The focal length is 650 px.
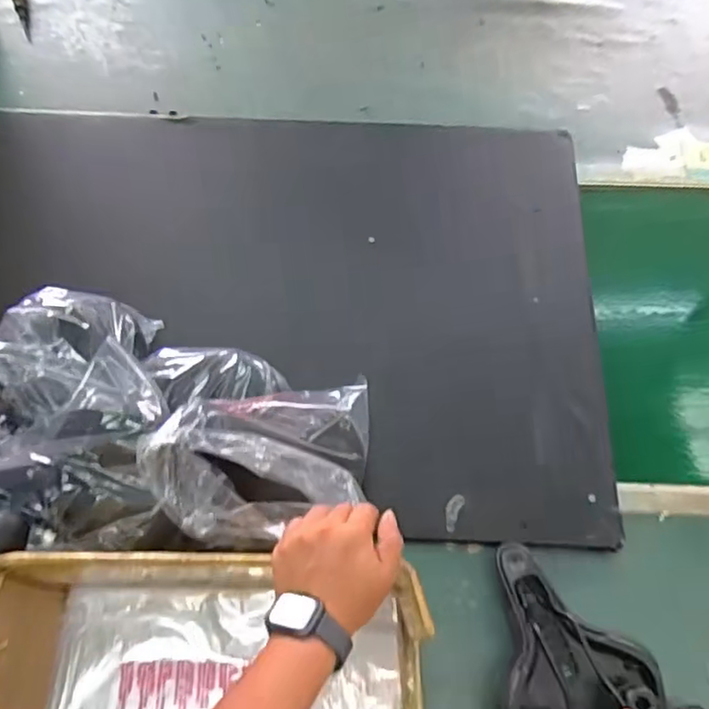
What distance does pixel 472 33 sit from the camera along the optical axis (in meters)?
1.23

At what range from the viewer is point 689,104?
3.746 feet

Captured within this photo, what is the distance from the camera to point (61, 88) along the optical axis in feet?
3.61

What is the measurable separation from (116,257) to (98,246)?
0.105ft

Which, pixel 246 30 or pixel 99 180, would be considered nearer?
pixel 99 180

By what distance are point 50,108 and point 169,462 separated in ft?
2.43

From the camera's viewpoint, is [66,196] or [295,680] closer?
[295,680]

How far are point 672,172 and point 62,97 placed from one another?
101.8 centimetres

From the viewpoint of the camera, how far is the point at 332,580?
1.814 ft

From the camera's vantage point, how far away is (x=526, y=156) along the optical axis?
0.98 meters

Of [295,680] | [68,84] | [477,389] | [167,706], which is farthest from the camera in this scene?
[68,84]

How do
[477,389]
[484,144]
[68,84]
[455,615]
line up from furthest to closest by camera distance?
[68,84] > [484,144] > [477,389] > [455,615]

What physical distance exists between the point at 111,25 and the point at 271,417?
2.805 feet

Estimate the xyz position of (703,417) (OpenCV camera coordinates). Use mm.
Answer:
(684, 126, 1284)

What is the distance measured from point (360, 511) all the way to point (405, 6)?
100.9 cm

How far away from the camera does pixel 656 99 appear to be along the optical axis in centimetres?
114.4

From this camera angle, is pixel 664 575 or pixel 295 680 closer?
pixel 295 680

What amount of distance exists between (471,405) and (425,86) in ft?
2.16

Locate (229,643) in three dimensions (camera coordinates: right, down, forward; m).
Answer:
(-0.146, 0.335, 0.729)

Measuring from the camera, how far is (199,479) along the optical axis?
0.73 m

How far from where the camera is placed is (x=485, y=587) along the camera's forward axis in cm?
79.3

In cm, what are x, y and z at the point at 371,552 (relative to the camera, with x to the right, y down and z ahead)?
(1.5, 17.8, 57.3)

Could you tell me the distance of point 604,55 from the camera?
118.6cm
